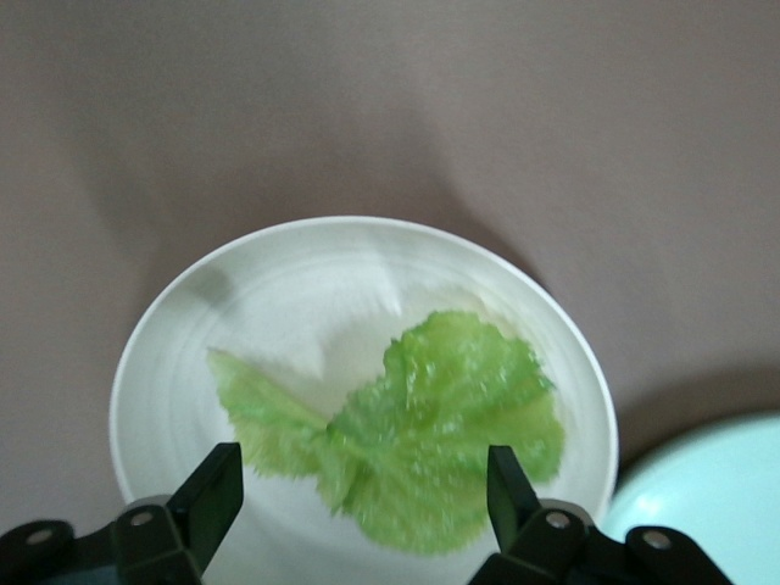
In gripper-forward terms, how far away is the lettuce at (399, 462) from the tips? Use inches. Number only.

2.2

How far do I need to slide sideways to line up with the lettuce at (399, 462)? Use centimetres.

right by 1.3

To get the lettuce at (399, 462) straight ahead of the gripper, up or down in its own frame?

down

